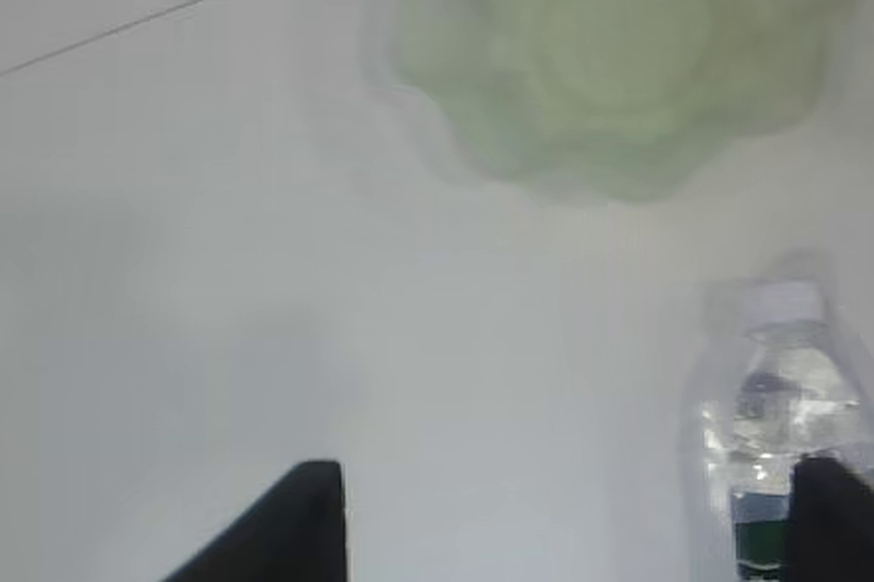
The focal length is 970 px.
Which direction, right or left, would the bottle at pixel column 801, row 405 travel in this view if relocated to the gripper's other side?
left

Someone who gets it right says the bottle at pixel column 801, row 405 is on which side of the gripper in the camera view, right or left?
right

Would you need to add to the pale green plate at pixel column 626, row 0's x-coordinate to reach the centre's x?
no

